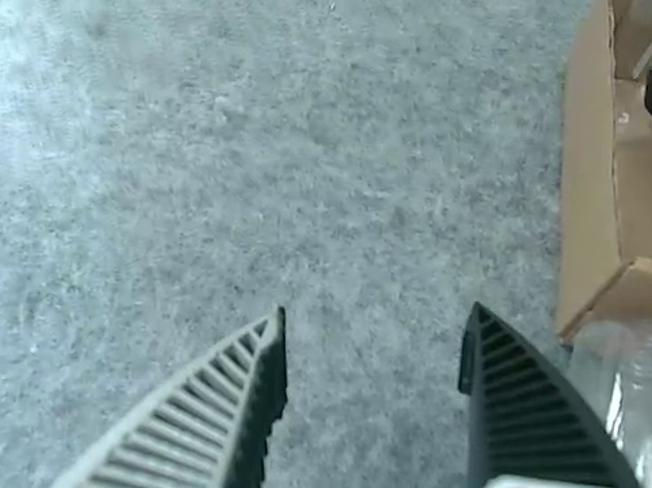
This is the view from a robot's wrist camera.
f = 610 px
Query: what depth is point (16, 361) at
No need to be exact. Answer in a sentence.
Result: That's 21 cm.
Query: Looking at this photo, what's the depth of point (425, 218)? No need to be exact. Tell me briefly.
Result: Close to 23 cm.
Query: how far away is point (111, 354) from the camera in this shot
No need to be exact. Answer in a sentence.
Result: I'd say 21 cm.
